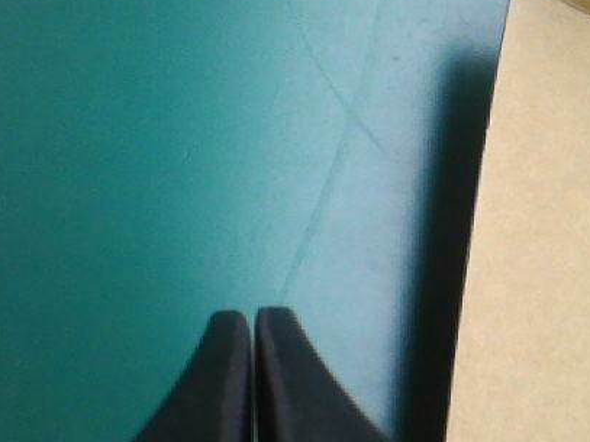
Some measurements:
Please determine whether the spot at (244,374) is closer to the camera than the spot at (381,92).
yes
the camera and the spot at (448,189) less than 9 inches apart?
no
Where along the depth axis is the teal-green covered bench at (122,80), counting from the camera?
12.5 inches
The spot at (396,6): less than 10 inches from camera?
no
